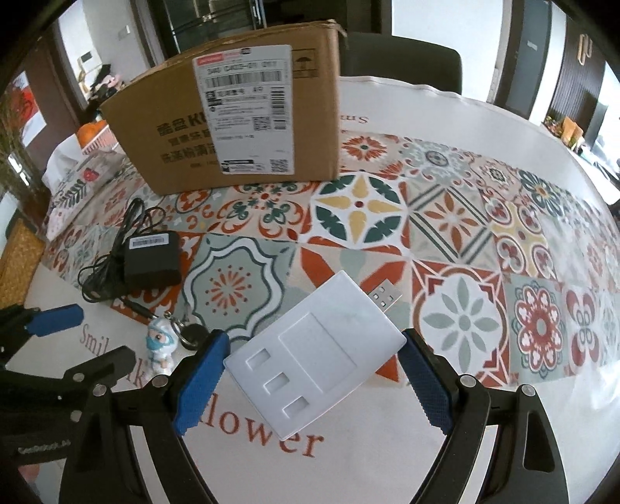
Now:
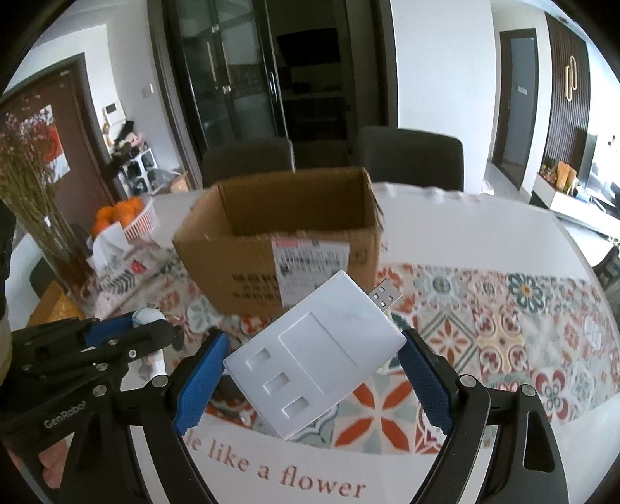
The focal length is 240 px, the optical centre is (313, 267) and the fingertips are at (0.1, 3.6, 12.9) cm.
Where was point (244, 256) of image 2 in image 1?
[166, 93]
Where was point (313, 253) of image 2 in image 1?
[244, 65]
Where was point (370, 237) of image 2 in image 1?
[318, 31]
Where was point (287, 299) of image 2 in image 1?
[222, 147]
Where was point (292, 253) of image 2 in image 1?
[218, 72]
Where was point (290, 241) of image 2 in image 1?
[214, 55]
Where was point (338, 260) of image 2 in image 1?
[278, 70]
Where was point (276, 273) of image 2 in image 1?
[203, 109]
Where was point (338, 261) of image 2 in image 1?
[278, 72]
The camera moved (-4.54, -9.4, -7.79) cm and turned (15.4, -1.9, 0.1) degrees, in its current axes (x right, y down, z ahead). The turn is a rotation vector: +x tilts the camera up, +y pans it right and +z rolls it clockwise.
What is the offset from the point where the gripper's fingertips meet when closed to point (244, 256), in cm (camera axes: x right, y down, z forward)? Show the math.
Same point in image 1: (166, 93)
Lens distortion: too large to triangulate
Depth ≈ 24.6 cm
Right of the camera ≈ -7.3 cm
Down from the camera ≈ -1.2 cm
From the fingertips = (right, down, depth) - fingertips = (-7.3, -1.2, 24.6) - (0.1, 3.6, 12.9) = (-7.4, -4.8, 11.7) cm
Between the fingers? no
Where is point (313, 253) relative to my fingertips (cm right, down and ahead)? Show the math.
Same point in image 1: (244, 65)
Lens distortion: too large to triangulate
Depth ≈ 23.4 cm
Right of the camera = (x - centre x) * depth / focal length = (313 - 313) * 23.4 / 240 = 0.0 cm
Down from the camera = (y - centre y) * depth / focal length = (253 - 267) * 23.4 / 240 = -1.4 cm
From the fingertips = (right, down, depth) - fingertips = (0.0, -1.4, 23.4) - (0.1, 3.6, 12.9) = (-0.1, -5.0, 10.5) cm
Between the fingers? no
